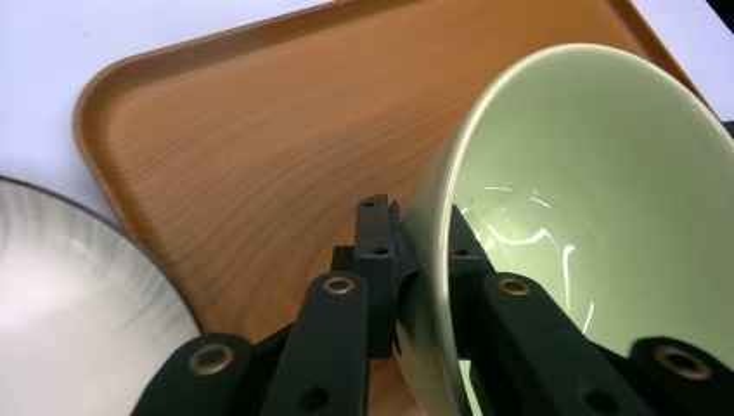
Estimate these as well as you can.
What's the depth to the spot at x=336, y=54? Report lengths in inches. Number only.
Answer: 8.1
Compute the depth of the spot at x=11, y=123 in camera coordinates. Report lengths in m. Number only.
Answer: 0.146
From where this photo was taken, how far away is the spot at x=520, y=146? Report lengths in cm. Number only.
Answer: 16.2
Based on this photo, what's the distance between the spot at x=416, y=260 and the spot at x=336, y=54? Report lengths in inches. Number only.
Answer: 6.2
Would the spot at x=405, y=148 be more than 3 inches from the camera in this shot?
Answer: yes
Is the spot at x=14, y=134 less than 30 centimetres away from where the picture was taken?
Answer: yes
